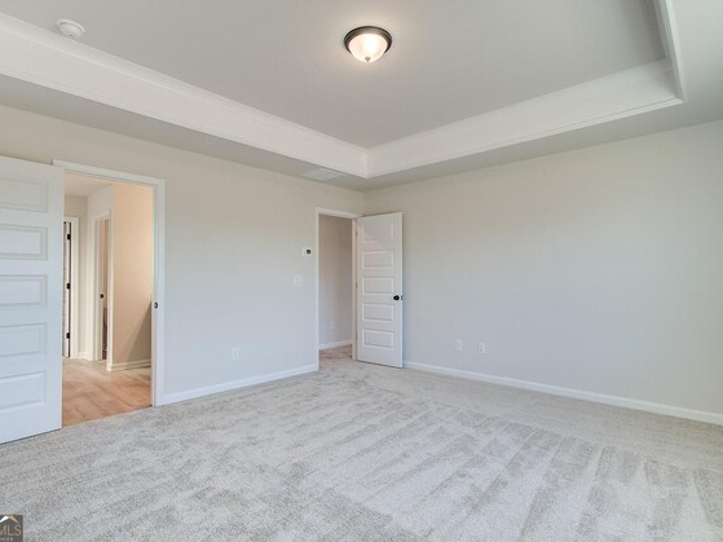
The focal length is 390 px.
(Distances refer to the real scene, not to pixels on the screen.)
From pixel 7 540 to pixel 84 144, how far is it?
2813 mm

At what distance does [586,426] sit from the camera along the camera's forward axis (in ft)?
10.6

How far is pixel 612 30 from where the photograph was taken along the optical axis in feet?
8.46

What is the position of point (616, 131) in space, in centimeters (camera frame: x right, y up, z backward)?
(224, 123, -348)

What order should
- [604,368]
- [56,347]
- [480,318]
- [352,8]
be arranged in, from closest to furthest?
[352,8] < [56,347] < [604,368] < [480,318]

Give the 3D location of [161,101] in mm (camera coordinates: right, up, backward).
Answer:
(-1621, 1368, -3135)

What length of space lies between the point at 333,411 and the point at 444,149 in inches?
115

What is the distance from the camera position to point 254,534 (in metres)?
1.87

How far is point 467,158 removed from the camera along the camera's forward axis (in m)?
4.21

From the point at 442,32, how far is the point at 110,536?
11.2 feet

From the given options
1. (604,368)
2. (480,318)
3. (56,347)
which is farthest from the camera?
(480,318)

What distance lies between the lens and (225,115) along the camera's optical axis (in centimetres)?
357

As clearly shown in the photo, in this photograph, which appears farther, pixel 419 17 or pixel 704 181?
pixel 704 181

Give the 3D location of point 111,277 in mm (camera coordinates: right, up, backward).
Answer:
(-3315, -86, -5141)

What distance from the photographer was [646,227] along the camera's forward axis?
3597mm

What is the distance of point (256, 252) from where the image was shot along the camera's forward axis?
455cm

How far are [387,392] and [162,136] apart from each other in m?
3.30

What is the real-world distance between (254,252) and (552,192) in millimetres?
3331

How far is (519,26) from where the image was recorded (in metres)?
2.54

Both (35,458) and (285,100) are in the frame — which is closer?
(35,458)

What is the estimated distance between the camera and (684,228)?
11.2 ft

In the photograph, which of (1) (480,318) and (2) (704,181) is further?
(1) (480,318)

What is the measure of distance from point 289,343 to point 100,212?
340 cm
